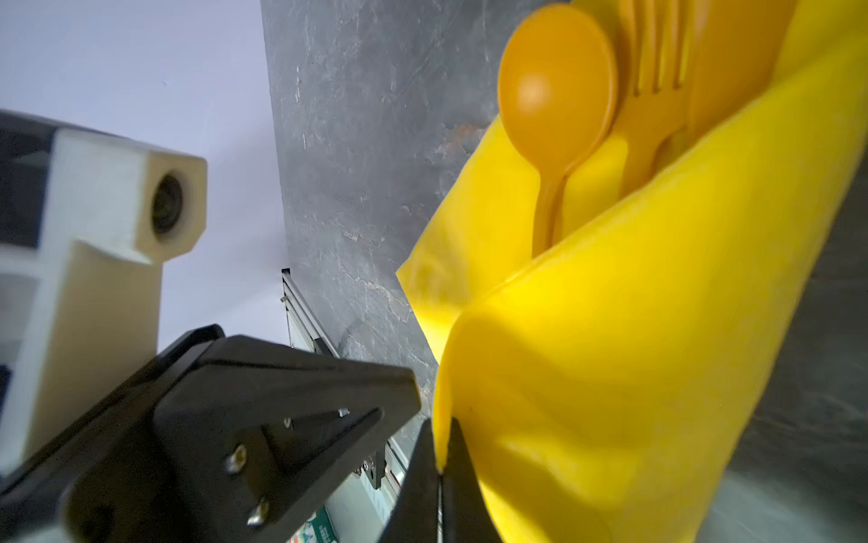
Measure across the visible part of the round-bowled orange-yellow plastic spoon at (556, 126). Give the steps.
Physical size ≈ 3.5 cm
Edges: (509, 138), (613, 114)
Apparent size = √((613 − 509)² + (138 − 114)²) = 107 px
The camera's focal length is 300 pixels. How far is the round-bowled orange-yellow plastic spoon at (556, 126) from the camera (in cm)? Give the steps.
Distance from the camera = focal length × physical size / apparent size = 300 × 3.5 / 107 = 9.8 cm
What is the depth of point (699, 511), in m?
0.089
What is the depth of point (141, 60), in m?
0.398
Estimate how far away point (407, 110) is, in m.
0.181
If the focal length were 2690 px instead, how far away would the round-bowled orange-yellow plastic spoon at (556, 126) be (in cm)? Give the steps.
Distance from the camera = focal length × physical size / apparent size = 2690 × 3.5 / 107 = 88.0 cm
